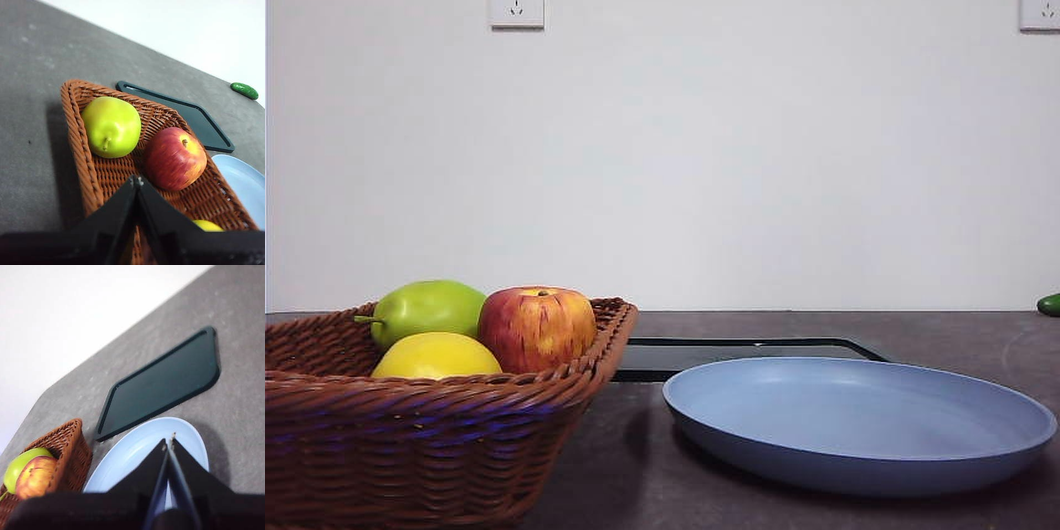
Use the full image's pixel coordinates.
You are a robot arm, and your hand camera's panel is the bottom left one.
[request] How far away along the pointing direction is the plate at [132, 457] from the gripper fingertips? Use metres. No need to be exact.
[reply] 0.18 metres from the fingertips.
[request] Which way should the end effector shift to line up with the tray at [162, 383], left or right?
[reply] I'm going with left.
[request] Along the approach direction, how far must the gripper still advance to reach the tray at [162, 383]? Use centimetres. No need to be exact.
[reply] 30 centimetres along the approach axis.
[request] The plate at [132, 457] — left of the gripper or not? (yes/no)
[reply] Yes.
